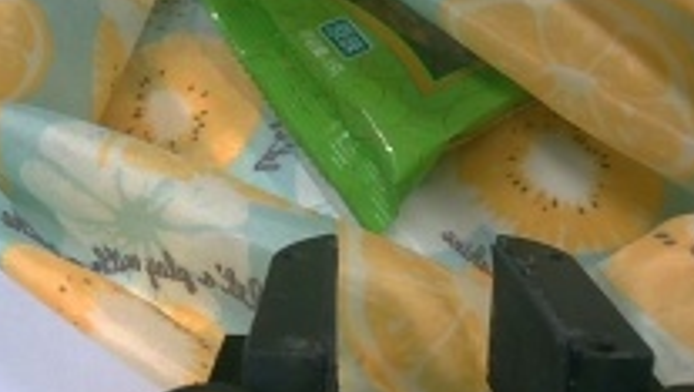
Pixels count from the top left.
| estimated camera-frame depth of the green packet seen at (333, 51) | 16.5 cm |
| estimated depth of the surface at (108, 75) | 17.7 cm |
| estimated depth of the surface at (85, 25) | 17.4 cm |
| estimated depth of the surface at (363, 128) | 15.6 cm |
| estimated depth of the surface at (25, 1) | 16.4 cm |
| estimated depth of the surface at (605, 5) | 14.7 cm |
